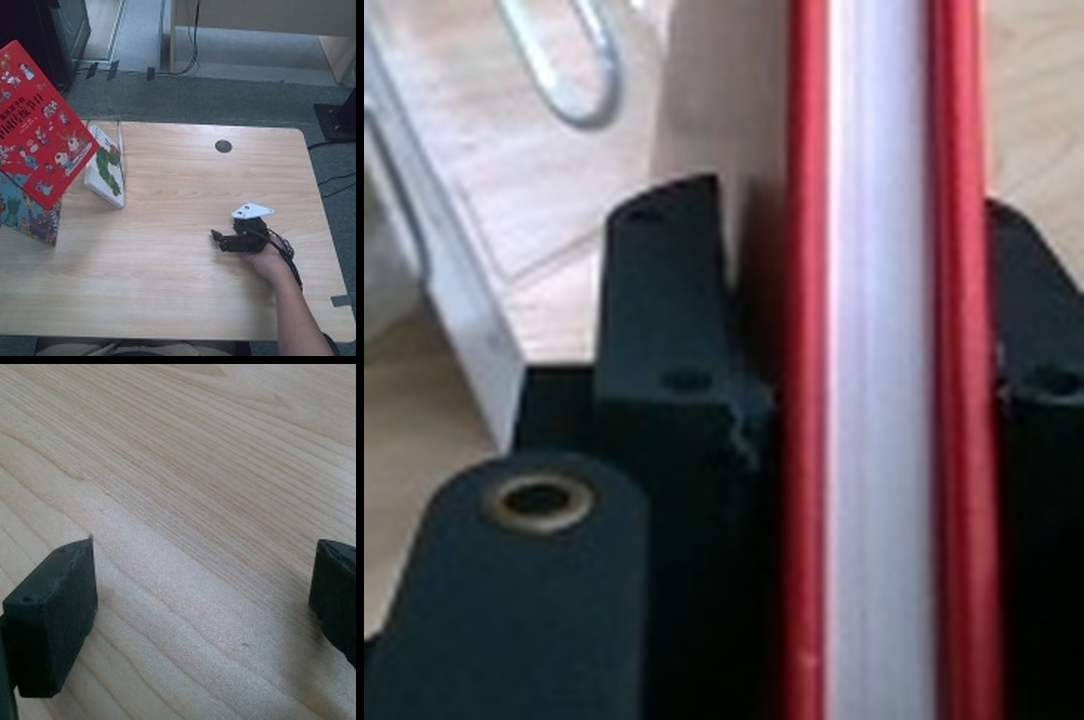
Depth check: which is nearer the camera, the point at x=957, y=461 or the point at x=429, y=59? The point at x=957, y=461
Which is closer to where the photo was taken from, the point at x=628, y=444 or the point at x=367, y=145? The point at x=628, y=444
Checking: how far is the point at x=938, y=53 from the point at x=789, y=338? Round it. 0.02m
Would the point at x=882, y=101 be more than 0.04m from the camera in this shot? Yes
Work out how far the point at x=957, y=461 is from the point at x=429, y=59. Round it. 0.45m
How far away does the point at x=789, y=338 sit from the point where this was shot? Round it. 0.08m
